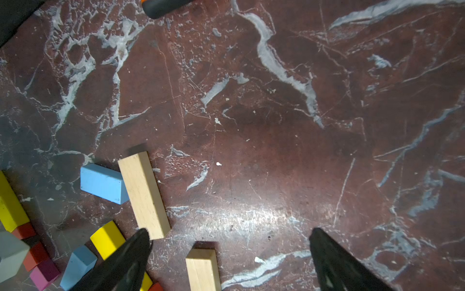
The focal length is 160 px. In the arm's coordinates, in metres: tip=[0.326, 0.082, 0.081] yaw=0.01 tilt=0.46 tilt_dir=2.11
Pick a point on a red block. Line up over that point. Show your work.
Red block: pixel (37, 255)
Where the gripper would land: (246, 192)
Offset right in the picture ≈ -0.313 m
Offset up in the picture ≈ -0.121 m
Picture right, in the arm's axes = (cos(yaw), sin(yaw)) = (cos(0.01), sin(0.01)) = (1.000, 0.010)
Picture up, in the arm's axes = (-sin(yaw), cos(yaw)) = (-0.010, 1.000)
Move = offset right * picture right + offset up * picture up = -0.313 * (1.000, 0.010) + (-0.121) * (-0.010, 1.000) = (-0.312, -0.124) m
New position = tip + move = (0.326, 0.082) + (-0.312, -0.124) = (0.014, -0.042) m
Distance to move = sqrt((-0.312)^2 + (-0.124)^2) = 0.336 m
Lined up to begin with (within 0.02 m)? 0.336 >= 0.02, so no
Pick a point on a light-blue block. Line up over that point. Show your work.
Light-blue block: pixel (102, 182)
Where the gripper would land: (246, 192)
Offset right in the picture ≈ -0.165 m
Offset up in the picture ≈ 0.000 m
Picture right, in the arm's axes = (cos(yaw), sin(yaw)) = (cos(0.01), sin(0.01)) = (1.000, 0.010)
Picture up, in the arm's axes = (-sin(yaw), cos(yaw)) = (-0.010, 1.000)
Move = offset right * picture right + offset up * picture up = -0.165 * (1.000, 0.010) + 0.000 * (-0.010, 1.000) = (-0.165, -0.002) m
New position = tip + move = (0.326, 0.082) + (-0.165, -0.002) = (0.161, 0.080) m
Distance to move = sqrt((-0.165)^2 + (-0.002)^2) = 0.165 m
Lined up to begin with (within 0.02 m)? 0.165 >= 0.02, so no
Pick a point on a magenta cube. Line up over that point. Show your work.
Magenta cube: pixel (46, 273)
Where the gripper would land: (246, 192)
Offset right in the picture ≈ -0.295 m
Offset up in the picture ≈ -0.143 m
Picture right, in the arm's axes = (cos(yaw), sin(yaw)) = (cos(0.01), sin(0.01)) = (1.000, 0.010)
Picture up, in the arm's axes = (-sin(yaw), cos(yaw)) = (-0.010, 1.000)
Move = offset right * picture right + offset up * picture up = -0.295 * (1.000, 0.010) + (-0.143) * (-0.010, 1.000) = (-0.294, -0.146) m
New position = tip + move = (0.326, 0.082) + (-0.294, -0.146) = (0.032, -0.064) m
Distance to move = sqrt((-0.294)^2 + (-0.146)^2) = 0.328 m
Lined up to begin with (within 0.02 m)? 0.328 >= 0.02, so no
